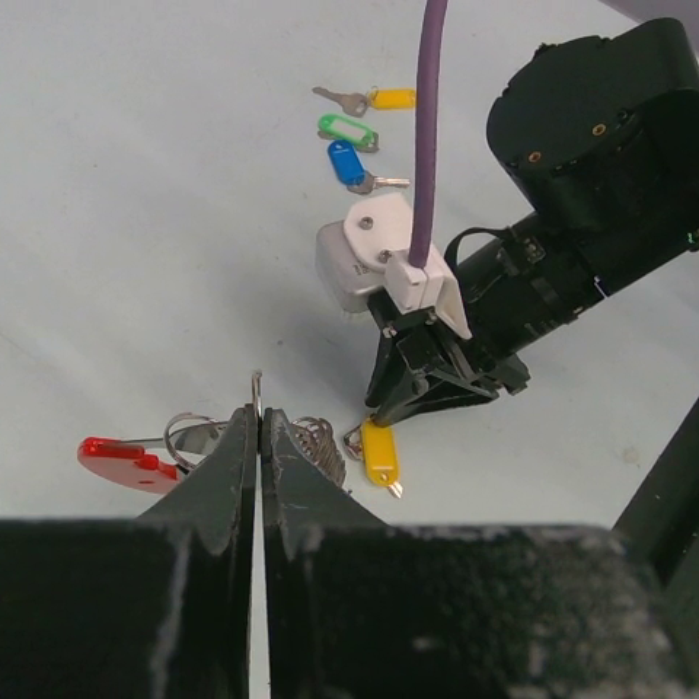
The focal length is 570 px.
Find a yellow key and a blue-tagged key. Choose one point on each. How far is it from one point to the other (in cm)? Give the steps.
Yellow key: at (382, 466), depth: about 37.3 cm
Blue-tagged key: at (350, 171), depth: about 47.4 cm
Gap in the image plane: about 22.7 cm
Depth gap = 47.4 - 37.3 = 10.1 cm
Straight-line distance = sqrt(gap in the image plane^2 + depth gap^2) = sqrt(22.7^2 + 10.1^2) = 24.8 cm
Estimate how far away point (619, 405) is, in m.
0.412
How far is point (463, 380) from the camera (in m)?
0.308
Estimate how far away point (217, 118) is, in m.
0.501
